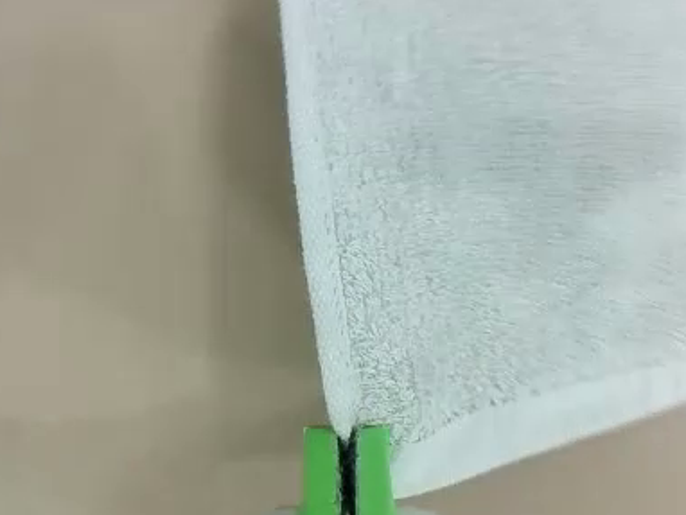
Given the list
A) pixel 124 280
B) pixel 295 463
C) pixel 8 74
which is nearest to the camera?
pixel 8 74

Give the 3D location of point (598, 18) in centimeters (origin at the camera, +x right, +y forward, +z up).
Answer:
(6.9, 15.9, 6.5)

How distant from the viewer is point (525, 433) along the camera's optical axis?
0.184m

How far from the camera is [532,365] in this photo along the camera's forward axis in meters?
0.176

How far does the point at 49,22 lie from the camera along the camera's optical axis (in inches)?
5.85

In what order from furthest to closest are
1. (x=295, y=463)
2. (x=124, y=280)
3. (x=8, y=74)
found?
(x=295, y=463)
(x=124, y=280)
(x=8, y=74)

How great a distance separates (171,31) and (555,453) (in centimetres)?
17.3

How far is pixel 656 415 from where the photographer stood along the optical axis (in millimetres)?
201

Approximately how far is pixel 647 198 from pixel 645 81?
34 millimetres

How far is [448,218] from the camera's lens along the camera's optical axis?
160 millimetres

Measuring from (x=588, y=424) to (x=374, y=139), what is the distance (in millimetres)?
115

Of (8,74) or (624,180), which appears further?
(624,180)

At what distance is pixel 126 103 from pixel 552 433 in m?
0.155

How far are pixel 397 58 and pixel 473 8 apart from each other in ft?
0.079

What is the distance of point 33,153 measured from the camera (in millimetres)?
159

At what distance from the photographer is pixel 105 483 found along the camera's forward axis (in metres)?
0.192

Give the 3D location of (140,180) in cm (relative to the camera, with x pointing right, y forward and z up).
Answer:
(-5.3, 16.4, 2.0)

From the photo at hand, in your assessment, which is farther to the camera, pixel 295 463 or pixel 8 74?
pixel 295 463

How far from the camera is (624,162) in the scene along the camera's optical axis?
0.172 meters

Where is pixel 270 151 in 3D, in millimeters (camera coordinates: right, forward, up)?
(-19, 164, 27)

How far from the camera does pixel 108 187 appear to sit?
163mm

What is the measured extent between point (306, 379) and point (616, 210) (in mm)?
102

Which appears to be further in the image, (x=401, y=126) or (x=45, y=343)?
(x=45, y=343)
